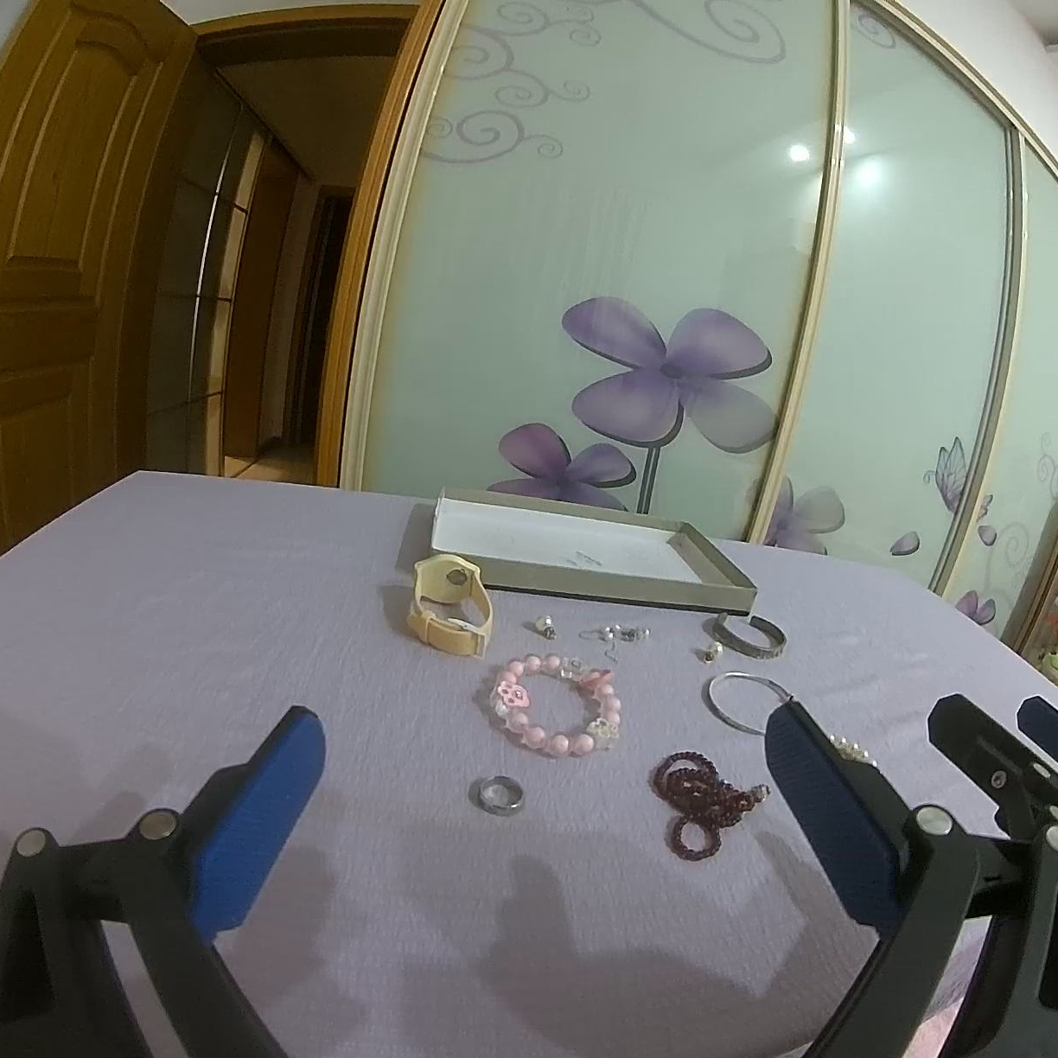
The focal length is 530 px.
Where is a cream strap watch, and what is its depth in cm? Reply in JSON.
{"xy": [446, 579], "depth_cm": 37.4}
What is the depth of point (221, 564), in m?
0.366
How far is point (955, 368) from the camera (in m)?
1.042
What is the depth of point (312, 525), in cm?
47.5
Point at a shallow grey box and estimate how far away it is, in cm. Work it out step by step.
Location: (523, 544)
Edges: (432, 531), (743, 572)
Size in the image = √((743 − 432)² + (572 − 531)²) = 314 px
Physical size ≈ 30.9 cm
Depth = focal length × physical size ÷ size in the image = 530 × 30.9 ÷ 314 = 52.2 cm
